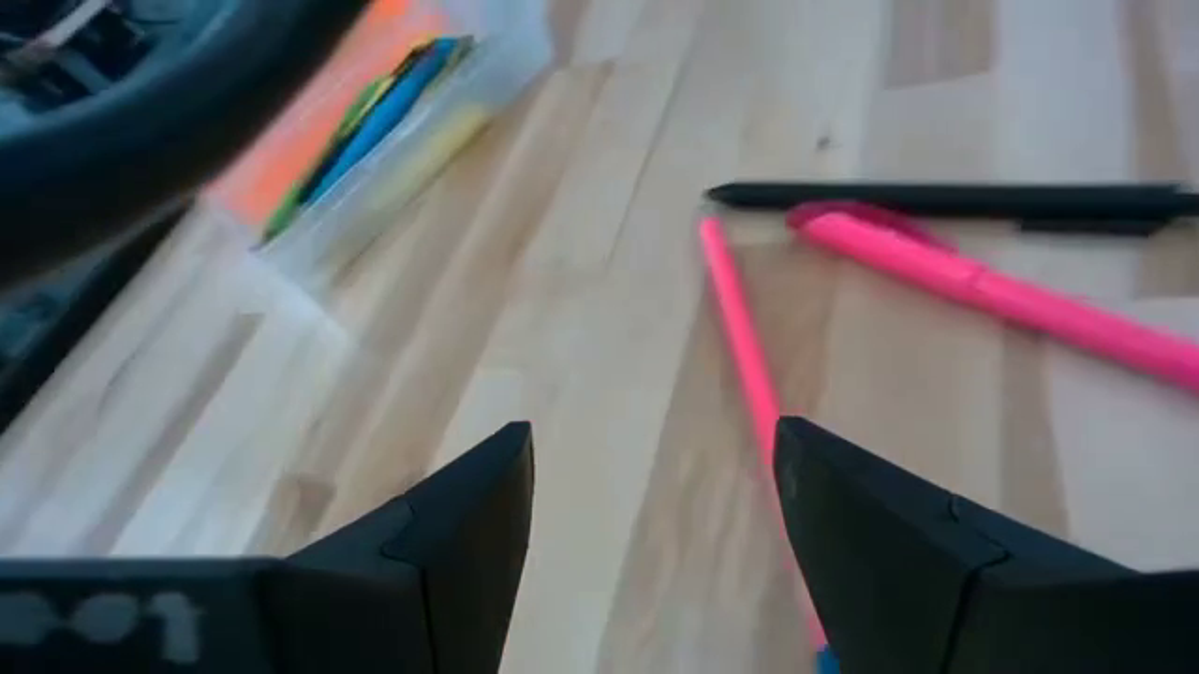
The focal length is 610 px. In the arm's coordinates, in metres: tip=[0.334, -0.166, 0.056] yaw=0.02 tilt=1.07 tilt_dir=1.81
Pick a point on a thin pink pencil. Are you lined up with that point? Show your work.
Thin pink pencil: at (722, 268)
Going straight down, the gripper lands at: (741, 567)
Offset right in the image: about 0.009 m (measured parallel to the ground, though from here the point appears left of the landing spot)
Offset up in the image: about 0.101 m
Image right, in the arm's axes = (cos(yaw), sin(yaw)) = (cos(0.02), sin(0.02)) = (1.000, 0.020)
Image up, in the arm's axes = (-sin(yaw), cos(yaw)) = (-0.020, 1.000)
Move = offset right * image right + offset up * image up = 0.009 * (1.000, 0.020) + 0.101 * (-0.020, 1.000) = (0.007, 0.101) m
New position = tip + move = (0.334, -0.166) + (0.007, 0.101) = (0.341, -0.065) m
Length of the move = sqrt(0.007^2 + 0.101^2) = 0.101 m
Lined up (within 0.02 m)? 0.101 >= 0.02, so no
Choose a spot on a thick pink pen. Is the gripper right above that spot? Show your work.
Thick pink pen: at (950, 274)
Going straight down, the gripper lands at: (741, 567)
Offset right in the image: about 0.071 m
Offset up in the image: about 0.067 m
Image right, in the arm's axes = (cos(yaw), sin(yaw)) = (cos(0.02), sin(0.02)) = (1.000, 0.020)
Image up, in the arm's axes = (-sin(yaw), cos(yaw)) = (-0.020, 1.000)
Move = offset right * image right + offset up * image up = 0.071 * (1.000, 0.020) + 0.067 * (-0.020, 1.000) = (0.070, 0.068) m
New position = tip + move = (0.334, -0.166) + (0.070, 0.068) = (0.404, -0.098) m
Length of the move = sqrt(0.070^2 + 0.068^2) = 0.098 m
Lined up (within 0.02 m)? 0.098 >= 0.02, so no
